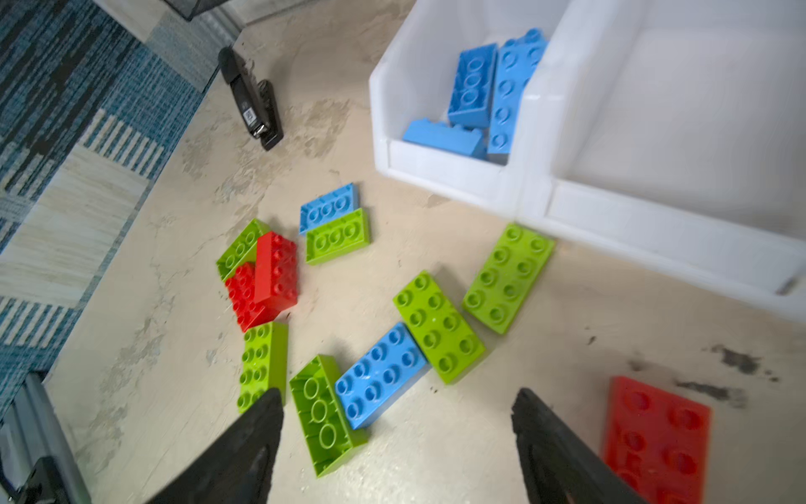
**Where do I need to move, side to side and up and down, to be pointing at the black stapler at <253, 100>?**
Left by 18.2 cm / up by 8.3 cm

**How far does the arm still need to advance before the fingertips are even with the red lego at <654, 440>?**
Roughly 1.1 cm

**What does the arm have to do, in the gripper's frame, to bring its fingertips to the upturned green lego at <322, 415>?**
Left by 5.1 cm / down by 9.8 cm / forward by 6.6 cm

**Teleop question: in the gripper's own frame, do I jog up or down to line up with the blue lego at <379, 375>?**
Down

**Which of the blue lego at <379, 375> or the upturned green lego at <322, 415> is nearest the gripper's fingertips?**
The blue lego

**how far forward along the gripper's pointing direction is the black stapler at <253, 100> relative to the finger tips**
Roughly 34.6 cm

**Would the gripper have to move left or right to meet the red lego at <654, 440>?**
Right

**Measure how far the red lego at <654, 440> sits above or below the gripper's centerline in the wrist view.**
Down by 3.6 cm

